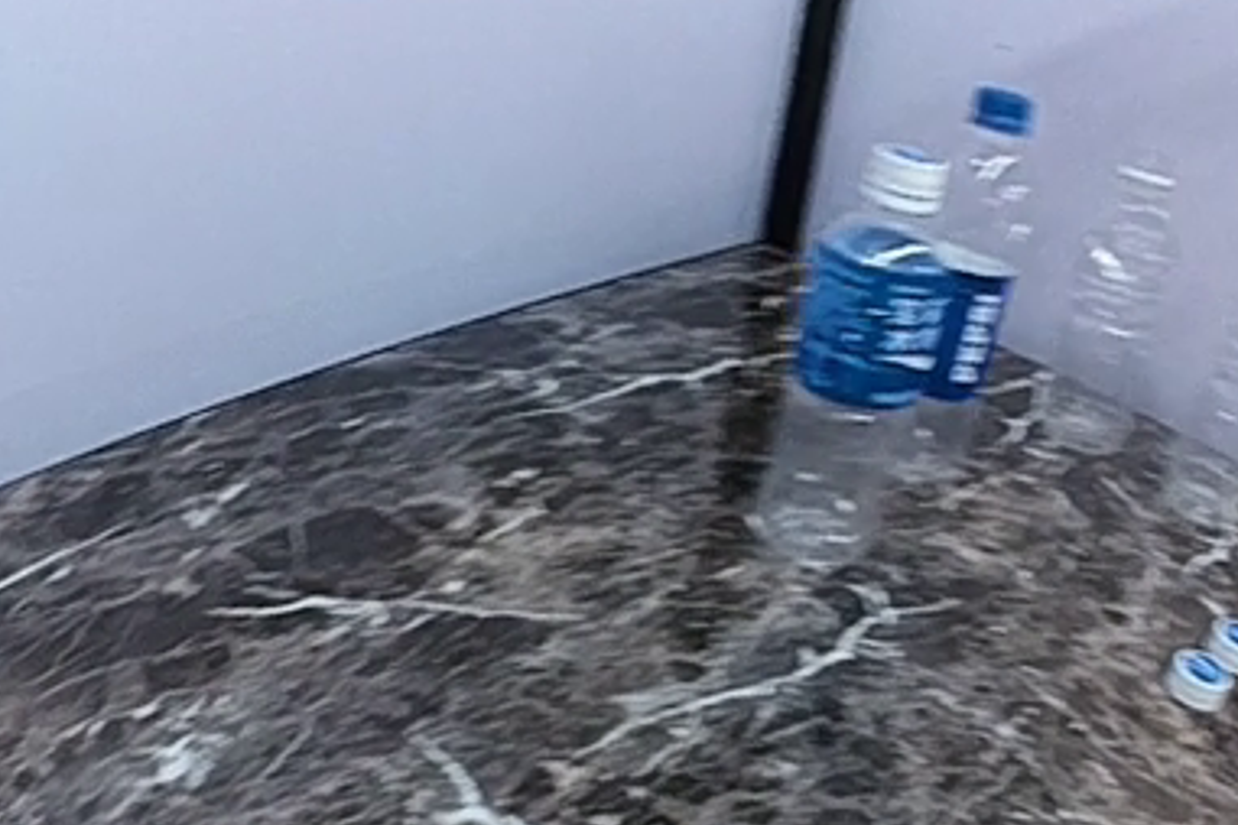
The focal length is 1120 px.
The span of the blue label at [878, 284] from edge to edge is 6.2 cm.
